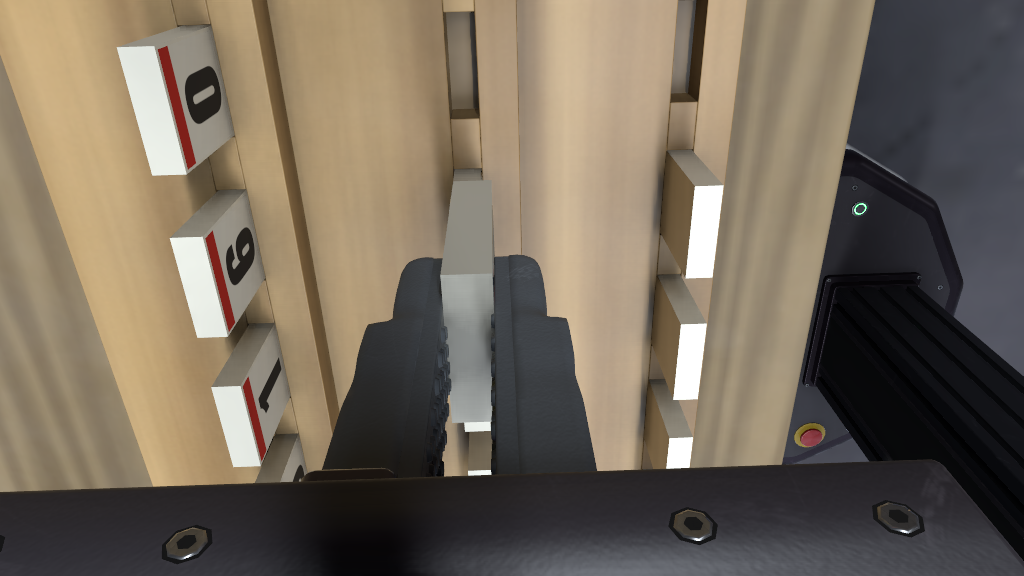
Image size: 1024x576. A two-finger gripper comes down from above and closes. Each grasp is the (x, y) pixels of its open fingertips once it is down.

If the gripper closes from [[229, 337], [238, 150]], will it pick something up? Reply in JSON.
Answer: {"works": false, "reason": "blocked"}

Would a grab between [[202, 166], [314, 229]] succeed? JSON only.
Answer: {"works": false, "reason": "blocked"}

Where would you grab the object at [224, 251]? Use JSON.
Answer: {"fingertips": [[174, 224], [284, 282]]}

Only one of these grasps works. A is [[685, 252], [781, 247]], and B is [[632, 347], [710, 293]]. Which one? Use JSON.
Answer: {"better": "B", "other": "slips"}

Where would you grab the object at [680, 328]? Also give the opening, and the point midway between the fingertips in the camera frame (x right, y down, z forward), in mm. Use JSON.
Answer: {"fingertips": [[633, 325], [709, 322]], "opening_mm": 34, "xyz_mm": [70, 16, 302]}

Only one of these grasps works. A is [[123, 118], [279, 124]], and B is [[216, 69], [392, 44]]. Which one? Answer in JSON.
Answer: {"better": "A", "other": "finger_hits_object"}

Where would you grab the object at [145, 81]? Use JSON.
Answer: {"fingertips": [[110, 83], [273, 87]]}

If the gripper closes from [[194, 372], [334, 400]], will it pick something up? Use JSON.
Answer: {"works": true}

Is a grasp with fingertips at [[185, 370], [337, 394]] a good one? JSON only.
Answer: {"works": true}

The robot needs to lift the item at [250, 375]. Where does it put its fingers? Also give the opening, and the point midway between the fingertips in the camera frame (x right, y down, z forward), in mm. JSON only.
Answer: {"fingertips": [[201, 371], [319, 376]], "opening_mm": 46, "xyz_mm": [-99, 34, 273]}

